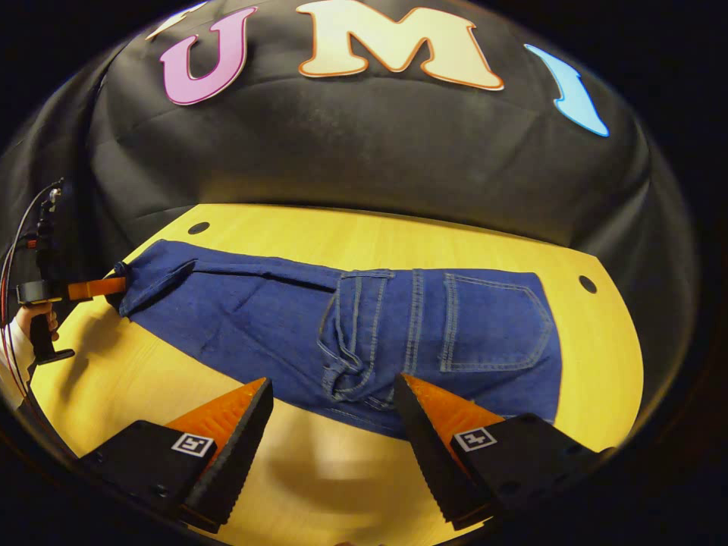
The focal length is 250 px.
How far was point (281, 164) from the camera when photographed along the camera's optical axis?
43.1 centimetres

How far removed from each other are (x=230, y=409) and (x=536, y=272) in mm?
542

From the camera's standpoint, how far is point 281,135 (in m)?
0.383

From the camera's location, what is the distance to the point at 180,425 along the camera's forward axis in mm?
65

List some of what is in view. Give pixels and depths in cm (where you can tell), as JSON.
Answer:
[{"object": "yellow table", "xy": [379, 227], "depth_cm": 47.1}, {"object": "back pocket", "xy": [492, 327]}]

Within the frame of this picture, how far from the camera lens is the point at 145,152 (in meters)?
0.370

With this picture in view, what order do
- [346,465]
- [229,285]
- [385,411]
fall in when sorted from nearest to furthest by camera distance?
[346,465]
[385,411]
[229,285]

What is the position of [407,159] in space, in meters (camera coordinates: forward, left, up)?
(0.399, -0.083, 0.228)

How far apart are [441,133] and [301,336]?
1.367 ft

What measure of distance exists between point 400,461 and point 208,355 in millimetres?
238

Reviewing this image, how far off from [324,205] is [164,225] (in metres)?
0.488

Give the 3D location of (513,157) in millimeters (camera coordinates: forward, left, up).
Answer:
(351, -280, 243)

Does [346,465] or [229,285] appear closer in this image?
[346,465]

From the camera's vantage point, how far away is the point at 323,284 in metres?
0.312

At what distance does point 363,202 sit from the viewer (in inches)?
18.79

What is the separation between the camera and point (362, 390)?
20.0 centimetres

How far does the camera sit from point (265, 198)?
1.616 feet

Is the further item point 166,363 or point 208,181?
point 208,181
